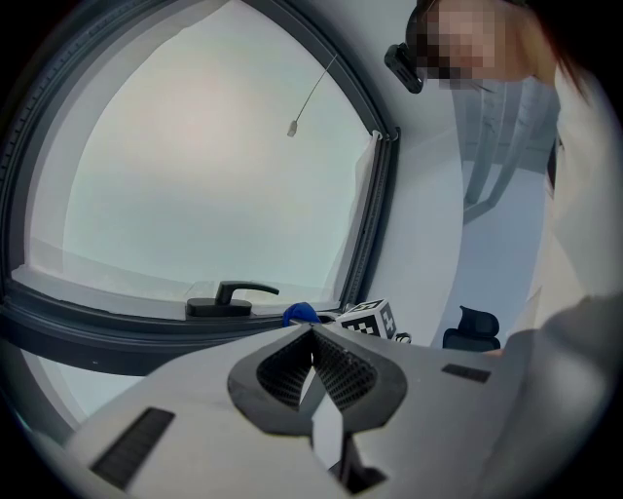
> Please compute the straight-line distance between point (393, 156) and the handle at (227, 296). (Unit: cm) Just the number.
73.8
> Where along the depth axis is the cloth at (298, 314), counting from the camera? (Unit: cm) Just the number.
28.5
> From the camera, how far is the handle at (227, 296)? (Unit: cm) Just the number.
23.1
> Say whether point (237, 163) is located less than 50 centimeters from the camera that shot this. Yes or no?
Yes.
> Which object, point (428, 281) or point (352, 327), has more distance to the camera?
point (428, 281)
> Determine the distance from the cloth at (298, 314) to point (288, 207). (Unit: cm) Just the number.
23.1
